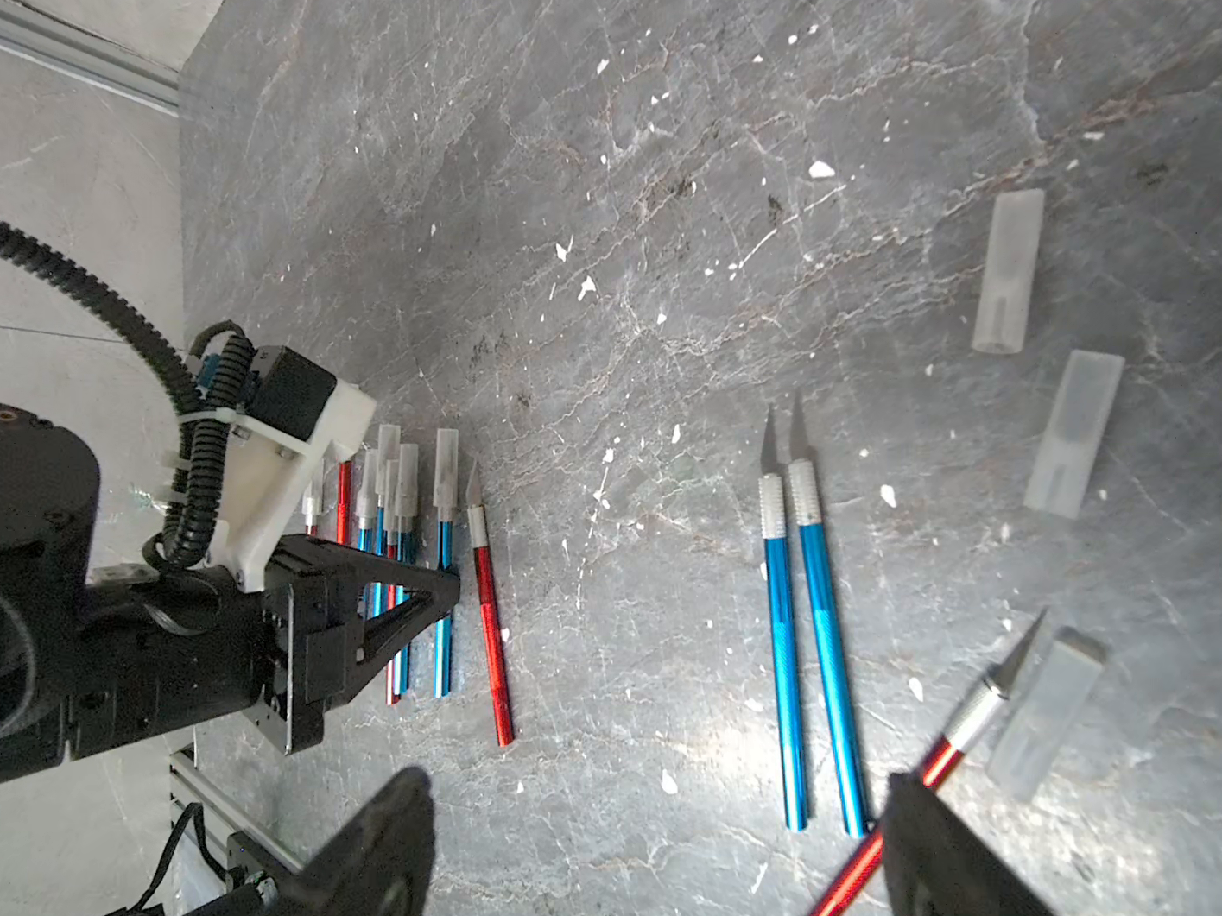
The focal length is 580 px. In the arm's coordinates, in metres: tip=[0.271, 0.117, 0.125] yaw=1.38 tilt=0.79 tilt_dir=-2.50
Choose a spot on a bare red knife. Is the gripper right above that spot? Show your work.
Bare red knife: pixel (848, 886)
Going straight down, the gripper lands at: (883, 644)
Offset right in the image ≈ -0.011 m
Offset up in the image ≈ -0.075 m
Image right, in the arm's axes = (cos(yaw), sin(yaw)) = (cos(1.38), sin(1.38)) = (0.190, 0.982)
Image up, in the arm's axes = (-sin(yaw), cos(yaw)) = (-0.982, 0.190)
Move = offset right × image right + offset up × image up = -0.011 × (0.190, 0.982) + (-0.075) × (-0.982, 0.190) = (0.072, -0.025) m
Target = tip + move = (0.271, 0.117) + (0.072, -0.025) = (0.343, 0.092) m
Distance to move = √(0.072² + (-0.025)²) = 0.076 m
Lined up (within 0.02 m)? 0.076 ≥ 0.02, so no
